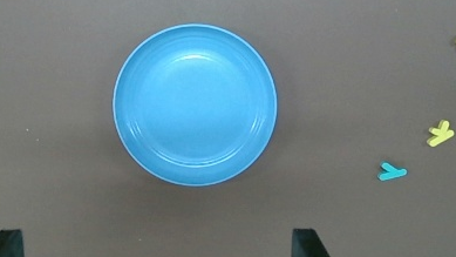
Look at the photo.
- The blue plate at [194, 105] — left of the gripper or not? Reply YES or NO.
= NO
